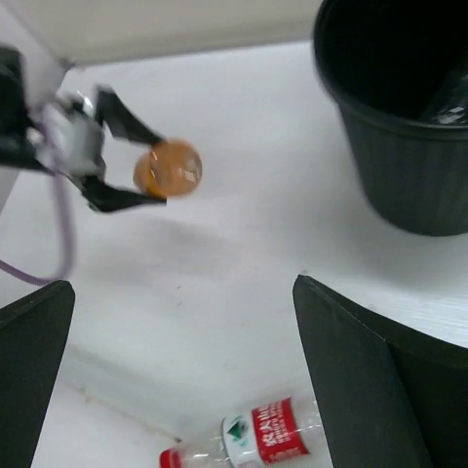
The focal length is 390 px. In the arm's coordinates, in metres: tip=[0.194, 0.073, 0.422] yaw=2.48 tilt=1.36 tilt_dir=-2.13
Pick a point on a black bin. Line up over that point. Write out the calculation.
Black bin: at (433, 177)
Spot straight below the gripper: (331, 382)
Offset right in the image ≈ 0.137 m
Offset up in the image ≈ 0.148 m
Image right, in the arm's axes = (cos(yaw), sin(yaw)) = (cos(2.48), sin(2.48)) = (-0.789, 0.614)
Image up, in the arm's axes = (-sin(yaw), cos(yaw)) = (-0.614, -0.789)
Move = offset right × image right + offset up × image up = 0.137 × (-0.789, 0.614) + 0.148 × (-0.614, -0.789) = (-0.199, -0.033) m
Target = tip + move = (0.194, 0.073) + (-0.199, -0.033) = (-0.005, 0.040) m
Distance to move = √((-0.199)² + (-0.033)²) = 0.202 m
Already lined up (within 0.02 m)? 0.202 ≥ 0.02, so no
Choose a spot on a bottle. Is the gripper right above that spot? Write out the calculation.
Bottle: at (282, 431)
Spot straight below the gripper: (331, 382)
Offset right in the image ≈ -0.053 m
Offset up in the image ≈ -0.054 m
Image right, in the arm's axes = (cos(yaw), sin(yaw)) = (cos(2.48), sin(2.48)) = (-0.789, 0.614)
Image up, in the arm's axes = (-sin(yaw), cos(yaw)) = (-0.614, -0.789)
Move = offset right × image right + offset up × image up = -0.053 × (-0.789, 0.614) + (-0.054) × (-0.614, -0.789) = (0.075, 0.010) m
Target = tip + move = (0.194, 0.073) + (0.075, 0.010) = (0.269, 0.083) m
Distance to move = √(0.075² + 0.010²) = 0.076 m
Lined up (within 0.02 m)? 0.076 ≥ 0.02, so no
